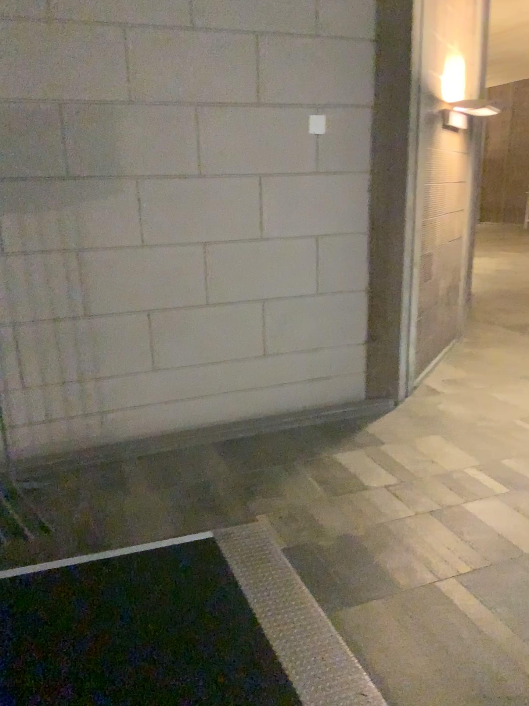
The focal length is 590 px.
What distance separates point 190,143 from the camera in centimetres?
351

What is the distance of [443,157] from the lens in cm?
489

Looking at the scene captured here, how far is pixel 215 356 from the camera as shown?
391 cm

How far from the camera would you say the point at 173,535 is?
8.99 ft

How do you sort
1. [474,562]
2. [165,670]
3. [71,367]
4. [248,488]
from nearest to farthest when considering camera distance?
[165,670]
[474,562]
[248,488]
[71,367]

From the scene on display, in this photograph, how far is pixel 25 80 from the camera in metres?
3.12

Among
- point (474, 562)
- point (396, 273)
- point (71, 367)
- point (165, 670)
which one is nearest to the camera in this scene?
point (165, 670)

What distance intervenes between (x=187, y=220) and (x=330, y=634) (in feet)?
8.08

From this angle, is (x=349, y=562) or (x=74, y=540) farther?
(x=74, y=540)

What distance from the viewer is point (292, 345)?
4.10 m

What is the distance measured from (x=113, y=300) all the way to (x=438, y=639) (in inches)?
99.2

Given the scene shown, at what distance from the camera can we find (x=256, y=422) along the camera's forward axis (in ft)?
13.3

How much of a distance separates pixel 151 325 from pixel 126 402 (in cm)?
53

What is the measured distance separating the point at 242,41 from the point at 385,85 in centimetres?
99

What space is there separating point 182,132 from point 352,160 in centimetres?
117

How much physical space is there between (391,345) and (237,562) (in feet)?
7.11

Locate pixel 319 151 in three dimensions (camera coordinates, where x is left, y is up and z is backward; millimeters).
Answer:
(-367, 1263, -3820)

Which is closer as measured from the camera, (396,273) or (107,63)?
(107,63)

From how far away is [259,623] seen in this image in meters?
2.16

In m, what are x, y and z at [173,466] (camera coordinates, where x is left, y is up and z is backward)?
(0.53, -0.72, -3.48)

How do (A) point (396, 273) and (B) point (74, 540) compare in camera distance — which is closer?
(B) point (74, 540)

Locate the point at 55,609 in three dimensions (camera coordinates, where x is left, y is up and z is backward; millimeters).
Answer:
(779, -988, -2189)

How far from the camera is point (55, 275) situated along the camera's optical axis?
342cm
